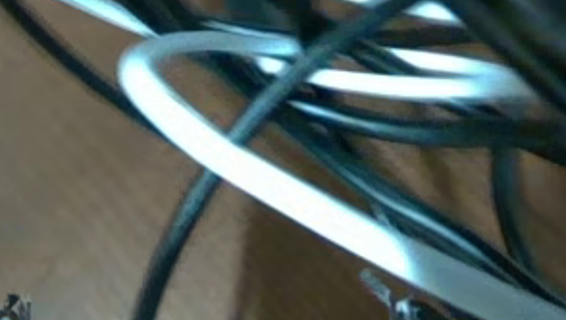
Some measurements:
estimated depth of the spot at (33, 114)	18.6 centimeters.
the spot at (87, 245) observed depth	17.4 centimeters.
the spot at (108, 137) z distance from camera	18.4 centimeters.
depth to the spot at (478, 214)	17.5 centimeters.
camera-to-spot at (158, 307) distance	16.9 centimeters.
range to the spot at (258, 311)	16.8 centimeters.
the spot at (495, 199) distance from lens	17.6 centimeters.
